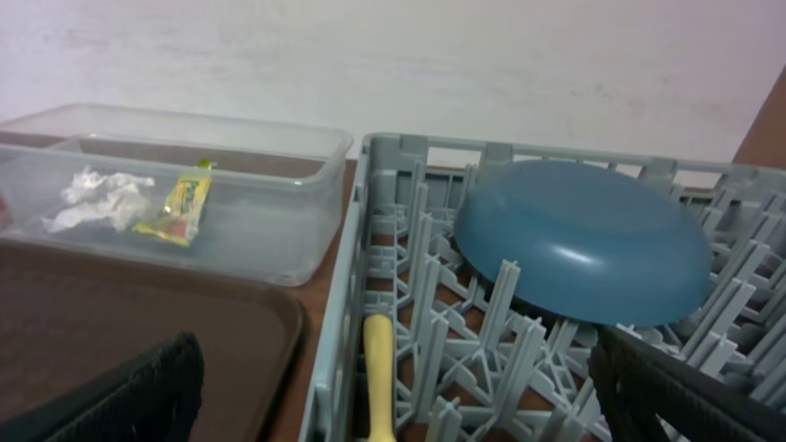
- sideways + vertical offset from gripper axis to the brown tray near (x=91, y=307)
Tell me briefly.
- The gripper should go 240 millimetres left and 125 millimetres down.
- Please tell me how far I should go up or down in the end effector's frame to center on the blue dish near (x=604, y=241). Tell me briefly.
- It's 56 millimetres down.
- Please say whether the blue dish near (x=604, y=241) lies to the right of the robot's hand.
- Yes.
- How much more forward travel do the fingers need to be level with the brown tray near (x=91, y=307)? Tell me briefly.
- That'd be 185 millimetres.
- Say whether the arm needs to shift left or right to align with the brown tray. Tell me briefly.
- My answer: left.
